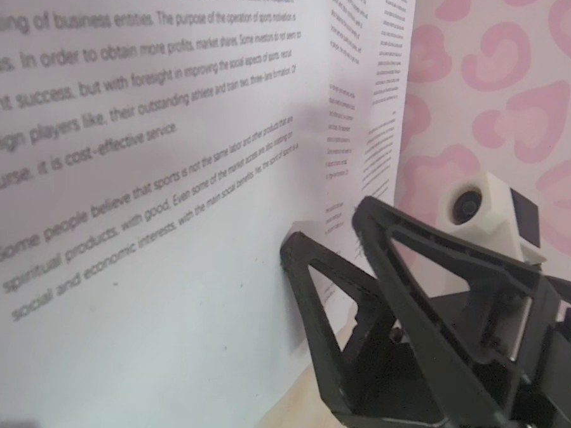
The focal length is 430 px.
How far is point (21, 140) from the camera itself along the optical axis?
7.9 centimetres

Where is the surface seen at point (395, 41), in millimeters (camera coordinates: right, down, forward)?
(84, -125, 343)

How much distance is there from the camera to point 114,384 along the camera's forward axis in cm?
11.0

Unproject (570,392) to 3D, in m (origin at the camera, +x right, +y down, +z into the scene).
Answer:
(0.100, 0.059, 0.156)

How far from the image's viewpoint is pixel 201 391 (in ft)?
0.50

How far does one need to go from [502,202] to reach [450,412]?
0.12 meters

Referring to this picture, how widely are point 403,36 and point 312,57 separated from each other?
20.0 cm

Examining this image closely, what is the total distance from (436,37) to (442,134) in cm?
9.0

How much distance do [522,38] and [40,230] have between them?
17.71 inches

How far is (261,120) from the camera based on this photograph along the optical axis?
16.5 cm

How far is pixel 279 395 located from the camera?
8.77 inches

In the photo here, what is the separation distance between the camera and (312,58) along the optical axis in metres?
0.20

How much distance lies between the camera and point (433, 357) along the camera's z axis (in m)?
0.15

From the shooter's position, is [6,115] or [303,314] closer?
[6,115]

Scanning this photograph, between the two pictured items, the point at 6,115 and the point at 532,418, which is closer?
the point at 6,115

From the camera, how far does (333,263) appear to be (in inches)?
8.14

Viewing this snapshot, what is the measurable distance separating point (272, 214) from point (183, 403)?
80 mm

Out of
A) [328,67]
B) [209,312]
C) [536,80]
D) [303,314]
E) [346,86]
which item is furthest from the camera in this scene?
[536,80]

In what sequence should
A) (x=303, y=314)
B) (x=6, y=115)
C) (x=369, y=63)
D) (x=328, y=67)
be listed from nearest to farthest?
1. (x=6, y=115)
2. (x=303, y=314)
3. (x=328, y=67)
4. (x=369, y=63)

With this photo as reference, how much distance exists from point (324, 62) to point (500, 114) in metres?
0.28

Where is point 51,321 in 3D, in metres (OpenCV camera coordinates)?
(-0.052, 0.022, 0.090)

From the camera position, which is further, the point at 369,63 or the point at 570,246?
the point at 570,246

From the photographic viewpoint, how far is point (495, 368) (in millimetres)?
149
